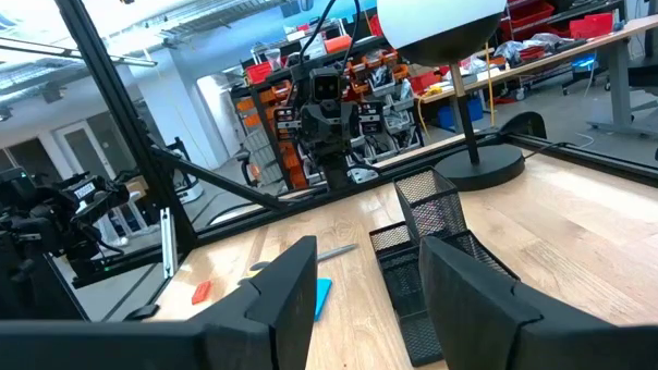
Quick one: depth of the surface at column 172, row 14? Give it in m. A rough figure will do. Just the number.
4.6

How far away does the surface at column 395, row 225 sit from the point where this was shot? Give it in m. A rough figure will do. Just the number.
0.5

More than 1.2 meters between the camera and the surface at column 514, row 68? Yes or no?
Yes

